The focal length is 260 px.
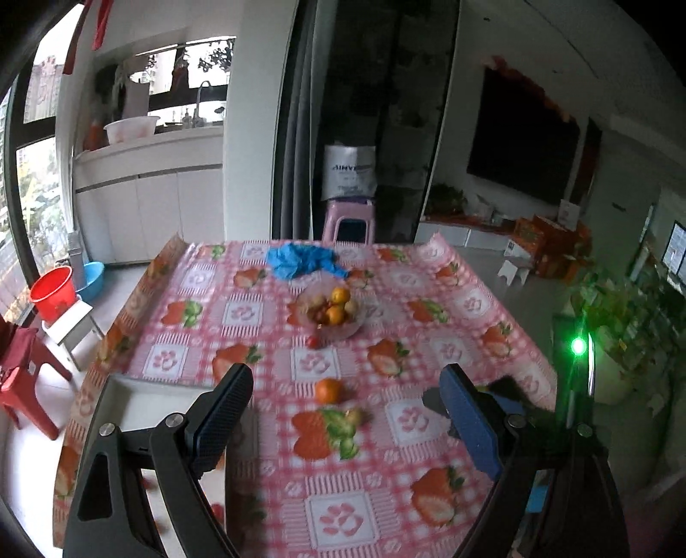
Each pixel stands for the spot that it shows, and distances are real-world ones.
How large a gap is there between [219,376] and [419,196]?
1.908m

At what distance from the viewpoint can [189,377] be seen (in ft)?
1.119

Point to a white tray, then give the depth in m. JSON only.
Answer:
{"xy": [142, 412], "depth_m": 0.265}

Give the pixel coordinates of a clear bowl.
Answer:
(339, 331)

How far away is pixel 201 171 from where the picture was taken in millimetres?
1178

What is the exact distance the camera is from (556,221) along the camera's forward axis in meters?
2.432

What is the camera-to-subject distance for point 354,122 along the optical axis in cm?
146.1

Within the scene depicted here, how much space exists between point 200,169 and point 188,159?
98mm

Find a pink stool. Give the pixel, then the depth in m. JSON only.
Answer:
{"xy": [350, 210], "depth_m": 1.425}

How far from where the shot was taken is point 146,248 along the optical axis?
52.38 inches

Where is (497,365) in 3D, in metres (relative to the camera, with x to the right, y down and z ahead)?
(0.296, 0.141, 0.444)

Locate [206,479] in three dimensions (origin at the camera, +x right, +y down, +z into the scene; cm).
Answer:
(-16.5, 22.0, 22.4)

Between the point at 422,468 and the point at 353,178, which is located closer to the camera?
the point at 422,468

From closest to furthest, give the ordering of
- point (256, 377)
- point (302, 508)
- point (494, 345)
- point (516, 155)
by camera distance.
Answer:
point (302, 508), point (256, 377), point (494, 345), point (516, 155)

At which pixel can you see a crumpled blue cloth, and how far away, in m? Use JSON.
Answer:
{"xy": [302, 259], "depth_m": 0.627}

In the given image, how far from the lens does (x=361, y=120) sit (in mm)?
1458

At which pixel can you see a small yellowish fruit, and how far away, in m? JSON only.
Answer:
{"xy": [355, 414], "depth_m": 0.320}

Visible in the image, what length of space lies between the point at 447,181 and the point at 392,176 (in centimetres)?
60.6

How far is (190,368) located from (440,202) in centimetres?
217.4

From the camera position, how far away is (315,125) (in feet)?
3.600

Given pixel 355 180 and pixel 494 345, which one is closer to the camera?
pixel 494 345

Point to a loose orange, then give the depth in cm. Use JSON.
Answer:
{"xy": [329, 390], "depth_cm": 33.9}

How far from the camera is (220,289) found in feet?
1.715
